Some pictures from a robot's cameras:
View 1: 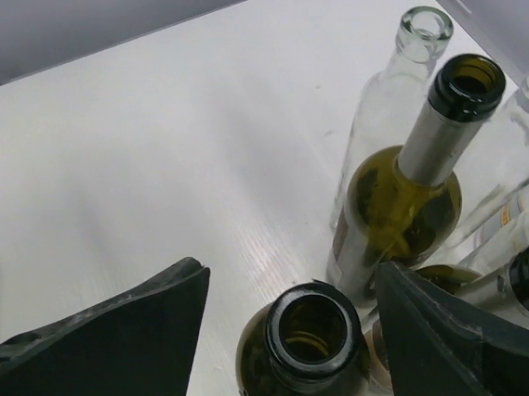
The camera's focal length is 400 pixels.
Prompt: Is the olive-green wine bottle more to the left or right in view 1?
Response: right

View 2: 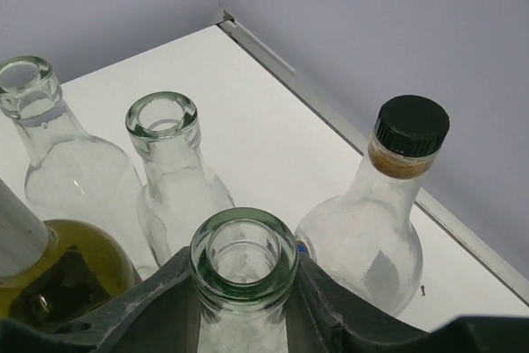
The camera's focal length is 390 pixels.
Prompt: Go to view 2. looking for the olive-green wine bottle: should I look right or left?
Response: left

